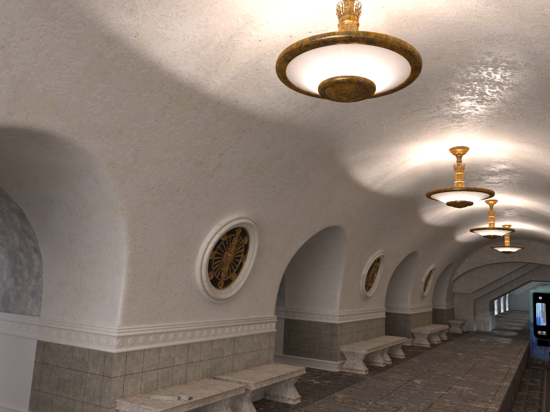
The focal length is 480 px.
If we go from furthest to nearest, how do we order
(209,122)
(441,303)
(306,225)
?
(441,303), (306,225), (209,122)

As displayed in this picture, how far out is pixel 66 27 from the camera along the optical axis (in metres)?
3.26

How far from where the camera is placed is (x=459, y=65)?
472 centimetres

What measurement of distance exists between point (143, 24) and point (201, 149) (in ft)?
5.57

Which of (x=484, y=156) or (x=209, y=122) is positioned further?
(x=484, y=156)

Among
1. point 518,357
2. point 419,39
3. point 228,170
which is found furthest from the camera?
point 518,357

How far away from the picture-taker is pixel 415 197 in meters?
10.1

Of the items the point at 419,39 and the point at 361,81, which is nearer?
the point at 361,81

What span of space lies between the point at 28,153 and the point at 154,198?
4.07 ft

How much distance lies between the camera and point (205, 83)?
14.3 ft

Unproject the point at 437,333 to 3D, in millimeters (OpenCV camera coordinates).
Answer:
(5573, 4394, 16337)

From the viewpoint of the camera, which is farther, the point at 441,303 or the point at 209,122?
the point at 441,303

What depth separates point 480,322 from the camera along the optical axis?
2223 centimetres

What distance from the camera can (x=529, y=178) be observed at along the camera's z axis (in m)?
8.76

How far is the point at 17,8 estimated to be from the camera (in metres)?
3.01

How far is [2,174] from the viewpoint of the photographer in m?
4.98

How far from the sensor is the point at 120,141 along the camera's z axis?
14.0 feet

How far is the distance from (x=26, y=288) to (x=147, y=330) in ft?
5.63

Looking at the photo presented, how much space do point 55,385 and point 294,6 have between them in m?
4.64

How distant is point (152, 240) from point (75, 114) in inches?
70.3

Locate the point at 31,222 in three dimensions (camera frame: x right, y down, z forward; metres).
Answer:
(-2.80, 0.19, 5.48)

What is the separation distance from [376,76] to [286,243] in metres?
4.72

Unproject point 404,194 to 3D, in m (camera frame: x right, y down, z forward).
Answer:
(2.62, -0.23, 9.62)
